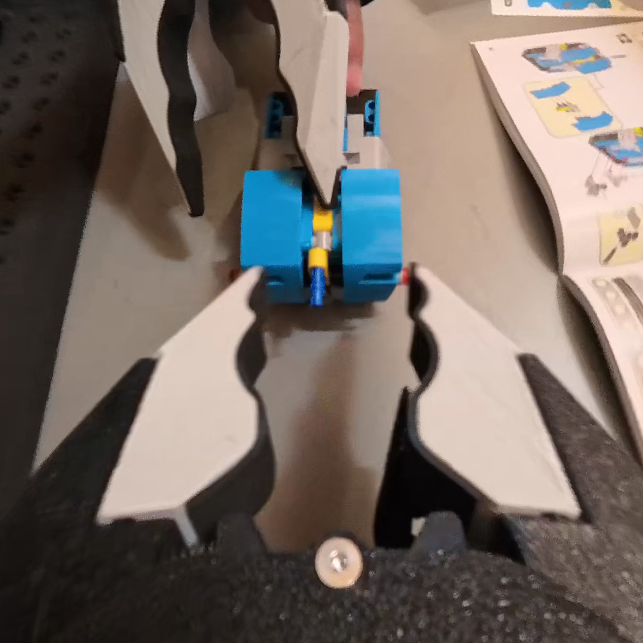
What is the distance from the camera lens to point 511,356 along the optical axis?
8.9cm

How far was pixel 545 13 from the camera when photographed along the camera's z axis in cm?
26.8

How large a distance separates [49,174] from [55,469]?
0.215 m

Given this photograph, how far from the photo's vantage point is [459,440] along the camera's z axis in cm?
7.2

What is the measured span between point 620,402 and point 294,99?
187 mm

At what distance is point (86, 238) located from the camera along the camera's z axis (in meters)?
0.230

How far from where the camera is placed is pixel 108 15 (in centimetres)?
15.9

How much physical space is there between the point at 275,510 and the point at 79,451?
114mm

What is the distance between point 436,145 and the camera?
0.766 ft

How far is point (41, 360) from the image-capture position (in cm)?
19.7

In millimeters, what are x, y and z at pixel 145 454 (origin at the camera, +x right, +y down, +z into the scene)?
(-30, 23, 73)

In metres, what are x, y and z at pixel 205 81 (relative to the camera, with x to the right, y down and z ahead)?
(-0.054, -0.114, 0.188)

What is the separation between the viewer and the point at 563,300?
7.53 inches

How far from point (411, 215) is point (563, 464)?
6.82 inches

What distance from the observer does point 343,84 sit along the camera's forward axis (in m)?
0.141

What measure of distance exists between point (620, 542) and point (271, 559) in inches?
1.96

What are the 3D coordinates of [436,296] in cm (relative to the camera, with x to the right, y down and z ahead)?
(3.4, -0.7, 11.2)
